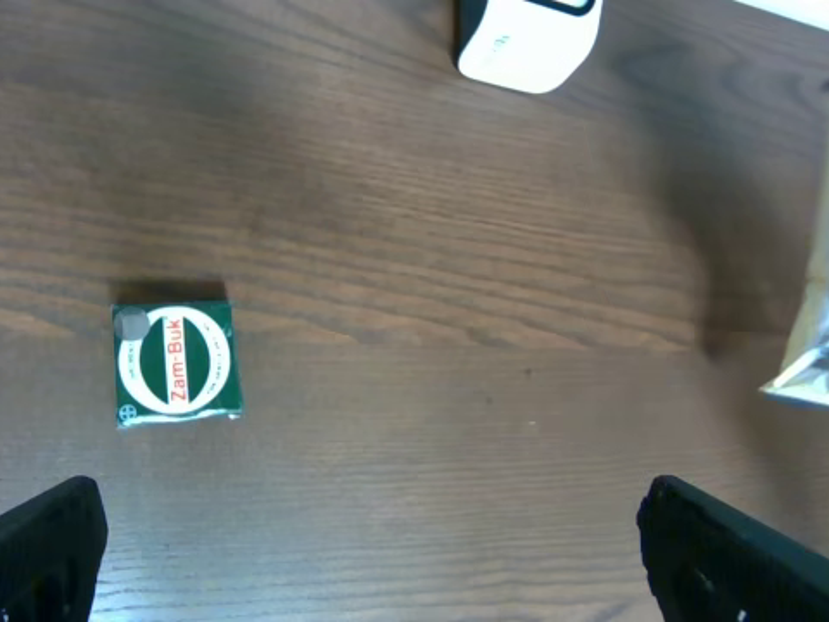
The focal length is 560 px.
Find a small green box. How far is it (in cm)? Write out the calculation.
Position in the image: (177, 361)
Edge pixels: (115, 366), (238, 360)
Apparent size = √((238 - 115)² + (366 - 360)²) = 123 px
Actual size ≈ 6.1 cm
Depth = focal length · actual size / apparent size = 560 · 6.1 / 123 = 27.8 cm
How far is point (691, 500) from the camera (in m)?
0.083
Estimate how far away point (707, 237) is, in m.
0.481
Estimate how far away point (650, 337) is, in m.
0.440
